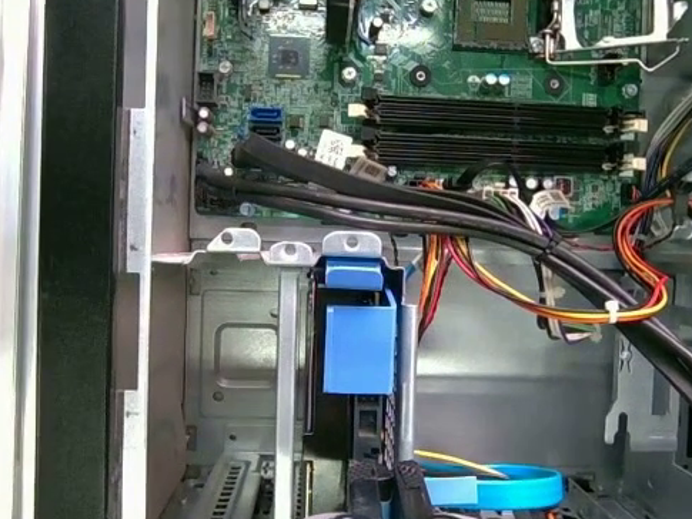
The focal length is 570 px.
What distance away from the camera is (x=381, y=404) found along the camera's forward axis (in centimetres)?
17.2

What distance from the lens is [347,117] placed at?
0.997 feet

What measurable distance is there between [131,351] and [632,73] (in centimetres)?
29.9

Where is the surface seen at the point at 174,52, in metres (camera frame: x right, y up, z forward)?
(-0.082, 0.099, 0.270)

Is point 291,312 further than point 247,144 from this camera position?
No

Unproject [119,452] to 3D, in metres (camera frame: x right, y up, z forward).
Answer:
(-0.061, -0.052, 0.152)

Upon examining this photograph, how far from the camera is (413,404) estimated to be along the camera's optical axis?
179 mm

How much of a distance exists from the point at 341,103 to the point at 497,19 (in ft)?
0.320

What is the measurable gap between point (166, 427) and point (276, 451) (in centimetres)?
11.5

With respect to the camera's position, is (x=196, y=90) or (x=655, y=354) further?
(x=196, y=90)

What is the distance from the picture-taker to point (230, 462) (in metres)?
0.301

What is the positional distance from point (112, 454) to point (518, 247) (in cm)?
18.2

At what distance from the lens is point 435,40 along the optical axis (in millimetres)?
307

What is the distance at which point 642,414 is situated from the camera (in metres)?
0.273

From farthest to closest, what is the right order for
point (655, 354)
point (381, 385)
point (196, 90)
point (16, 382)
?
point (16, 382)
point (196, 90)
point (655, 354)
point (381, 385)

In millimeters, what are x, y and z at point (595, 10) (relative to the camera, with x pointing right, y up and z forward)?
(138, 138, 309)

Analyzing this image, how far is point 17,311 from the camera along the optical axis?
0.316 m

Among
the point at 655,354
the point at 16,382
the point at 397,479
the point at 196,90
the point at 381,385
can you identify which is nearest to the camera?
the point at 397,479

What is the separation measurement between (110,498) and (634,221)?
0.264m

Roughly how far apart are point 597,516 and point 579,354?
0.295 feet

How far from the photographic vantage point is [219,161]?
300 millimetres

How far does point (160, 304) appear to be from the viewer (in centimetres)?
26.2

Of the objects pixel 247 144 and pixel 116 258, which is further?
pixel 247 144
